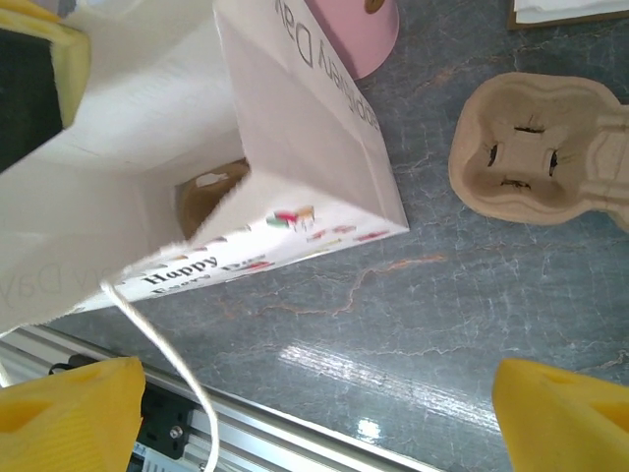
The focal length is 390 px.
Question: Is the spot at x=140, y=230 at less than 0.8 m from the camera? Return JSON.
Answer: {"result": true}

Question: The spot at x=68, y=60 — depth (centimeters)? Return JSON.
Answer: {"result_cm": 14.7}

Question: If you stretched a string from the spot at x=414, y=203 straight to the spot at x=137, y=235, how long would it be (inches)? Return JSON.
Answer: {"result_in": 10.0}

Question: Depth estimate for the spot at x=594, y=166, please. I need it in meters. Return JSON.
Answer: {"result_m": 0.262}

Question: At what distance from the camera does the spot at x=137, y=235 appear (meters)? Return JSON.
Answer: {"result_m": 0.338}

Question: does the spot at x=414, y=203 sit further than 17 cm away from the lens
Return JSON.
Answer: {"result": true}

